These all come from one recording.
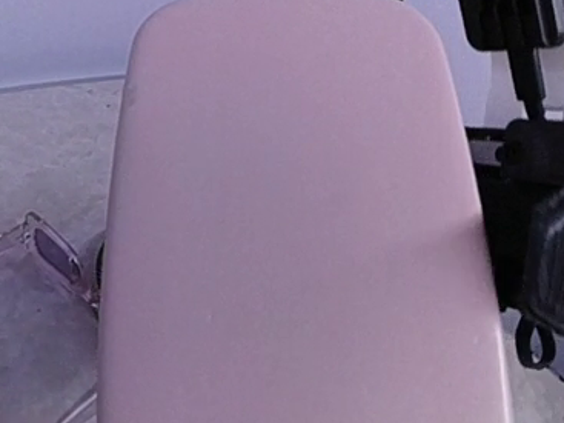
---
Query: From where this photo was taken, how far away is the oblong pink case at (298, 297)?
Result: Close to 82 mm.
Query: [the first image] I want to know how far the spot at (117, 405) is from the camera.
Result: Around 75 mm.
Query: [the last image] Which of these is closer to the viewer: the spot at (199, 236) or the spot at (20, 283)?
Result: The spot at (199, 236) is in front.
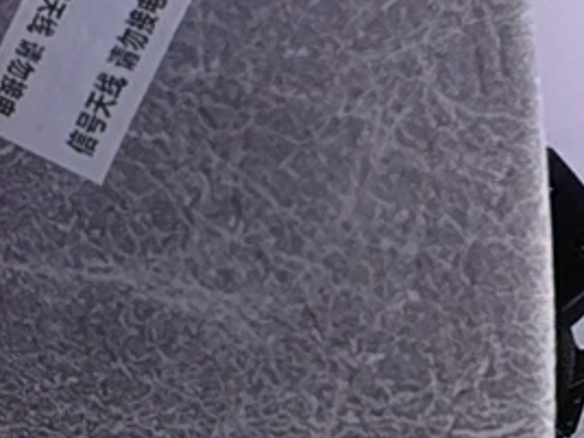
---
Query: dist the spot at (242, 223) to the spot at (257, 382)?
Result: The distance is about 17 mm.
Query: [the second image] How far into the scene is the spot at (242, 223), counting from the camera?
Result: It's roughly 82 mm from the lens.
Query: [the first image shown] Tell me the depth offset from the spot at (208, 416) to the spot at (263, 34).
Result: Roughly 31 mm farther from the camera.
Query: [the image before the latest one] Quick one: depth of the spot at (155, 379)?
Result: The depth is 76 mm.
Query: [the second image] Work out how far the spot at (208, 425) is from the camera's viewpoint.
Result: It's roughly 80 mm from the lens.
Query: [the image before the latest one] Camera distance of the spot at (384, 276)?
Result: Its depth is about 84 mm.
